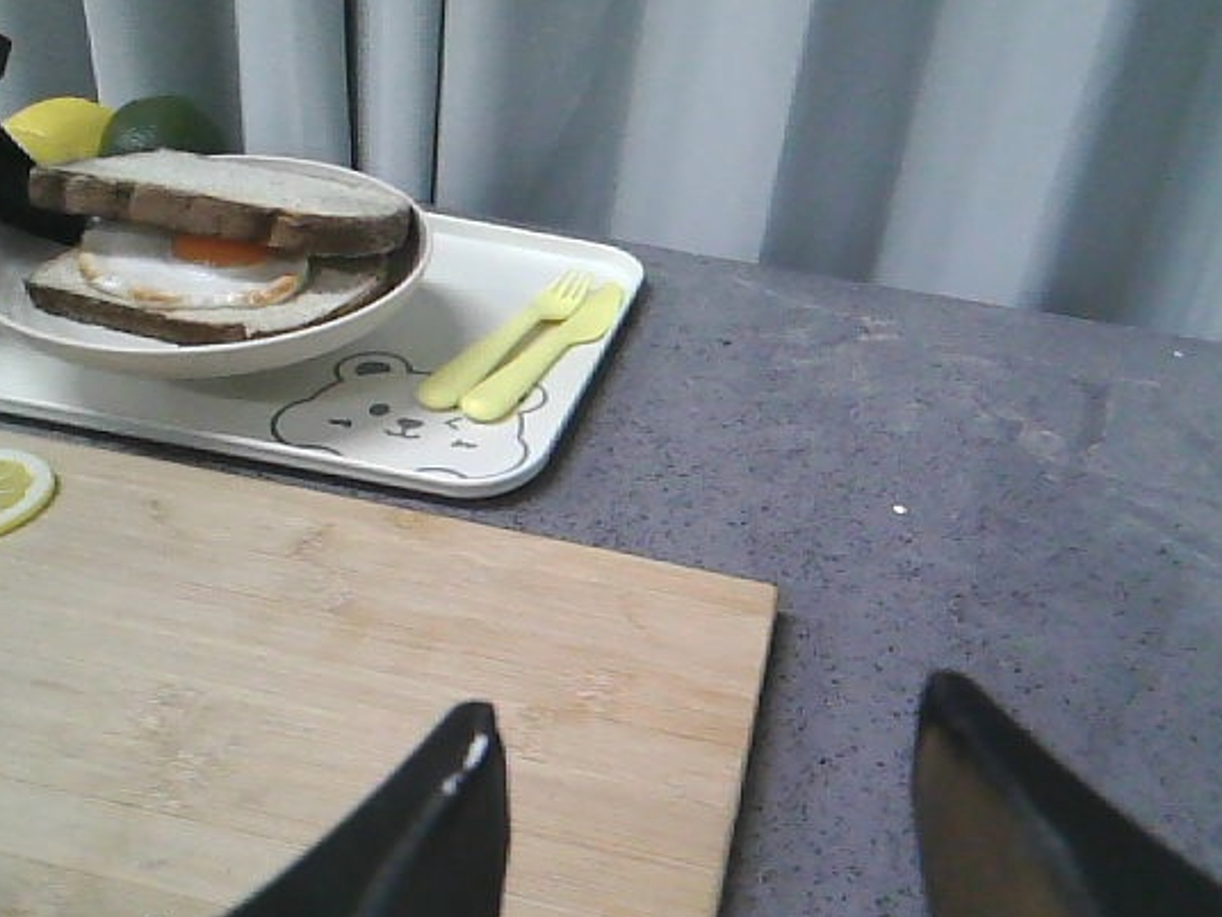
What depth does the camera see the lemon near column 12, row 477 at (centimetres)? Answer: about 41.9 centimetres
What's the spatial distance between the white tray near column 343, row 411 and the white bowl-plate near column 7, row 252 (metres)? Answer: about 0.161 metres
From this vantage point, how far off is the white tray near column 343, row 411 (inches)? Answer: about 20.2 inches
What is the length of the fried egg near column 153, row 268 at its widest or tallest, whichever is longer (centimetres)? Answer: about 9.4 centimetres
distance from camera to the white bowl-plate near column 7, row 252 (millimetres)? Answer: about 503 millimetres
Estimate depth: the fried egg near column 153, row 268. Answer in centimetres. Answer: about 48.1 centimetres
